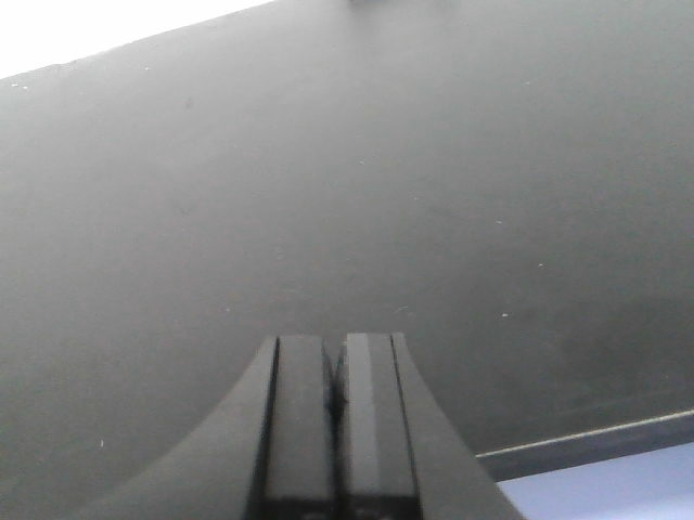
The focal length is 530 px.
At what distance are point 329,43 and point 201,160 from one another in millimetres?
227

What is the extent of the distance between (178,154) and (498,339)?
1.120 feet

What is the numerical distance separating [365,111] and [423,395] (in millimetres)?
392

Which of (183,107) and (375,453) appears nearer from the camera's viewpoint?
(375,453)

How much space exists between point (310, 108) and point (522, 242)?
25.8 cm

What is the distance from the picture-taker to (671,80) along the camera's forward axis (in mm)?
384

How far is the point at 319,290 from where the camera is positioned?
312 millimetres

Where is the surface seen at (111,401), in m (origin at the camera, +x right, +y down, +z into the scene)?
(-0.120, 0.089, 0.289)

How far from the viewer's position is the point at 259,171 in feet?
1.41

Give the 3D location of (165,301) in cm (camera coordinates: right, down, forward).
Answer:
(-10.7, 4.1, 33.8)

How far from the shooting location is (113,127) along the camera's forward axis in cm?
57.3

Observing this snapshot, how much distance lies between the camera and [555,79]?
0.42 metres

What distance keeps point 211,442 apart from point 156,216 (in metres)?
0.36

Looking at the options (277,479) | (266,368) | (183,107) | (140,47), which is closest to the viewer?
(277,479)

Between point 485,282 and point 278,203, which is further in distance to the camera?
point 278,203

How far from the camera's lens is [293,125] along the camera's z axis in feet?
1.56

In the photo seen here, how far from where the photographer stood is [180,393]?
0.28m

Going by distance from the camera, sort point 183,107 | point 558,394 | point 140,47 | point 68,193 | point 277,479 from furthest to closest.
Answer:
point 140,47 → point 183,107 → point 68,193 → point 558,394 → point 277,479

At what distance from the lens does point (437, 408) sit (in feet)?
0.29

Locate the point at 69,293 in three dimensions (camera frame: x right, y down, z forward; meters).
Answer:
(-0.182, 0.039, 0.371)

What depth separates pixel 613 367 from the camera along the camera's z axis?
23.6cm

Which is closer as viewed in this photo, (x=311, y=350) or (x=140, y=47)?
(x=311, y=350)

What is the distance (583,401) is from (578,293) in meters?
0.06
